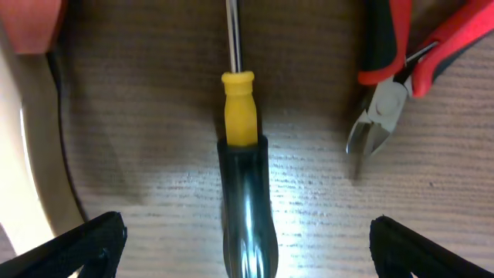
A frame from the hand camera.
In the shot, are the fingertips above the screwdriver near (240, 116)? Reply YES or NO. NO.
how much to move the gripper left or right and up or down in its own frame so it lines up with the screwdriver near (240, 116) Left by 0.002m, up by 0.042m.
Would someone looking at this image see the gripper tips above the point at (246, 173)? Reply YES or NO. NO.
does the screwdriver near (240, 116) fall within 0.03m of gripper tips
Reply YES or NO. NO.
